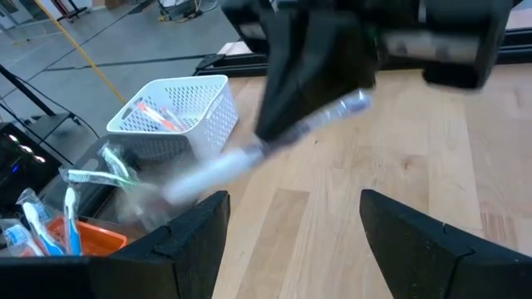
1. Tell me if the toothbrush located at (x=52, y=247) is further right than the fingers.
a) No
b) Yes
a
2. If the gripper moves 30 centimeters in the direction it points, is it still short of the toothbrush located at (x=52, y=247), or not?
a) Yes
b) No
b
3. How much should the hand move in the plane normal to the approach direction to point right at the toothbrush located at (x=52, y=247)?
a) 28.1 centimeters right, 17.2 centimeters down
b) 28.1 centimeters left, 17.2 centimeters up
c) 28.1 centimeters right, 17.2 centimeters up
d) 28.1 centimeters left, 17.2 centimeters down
d
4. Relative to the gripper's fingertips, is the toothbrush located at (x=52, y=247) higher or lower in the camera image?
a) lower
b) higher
a
